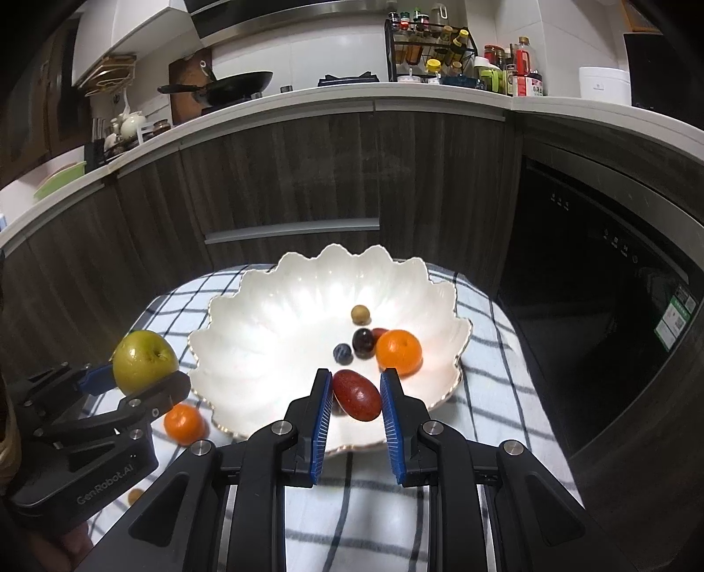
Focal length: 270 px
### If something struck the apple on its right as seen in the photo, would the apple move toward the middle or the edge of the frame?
The edge

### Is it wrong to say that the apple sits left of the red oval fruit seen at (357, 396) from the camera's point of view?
No

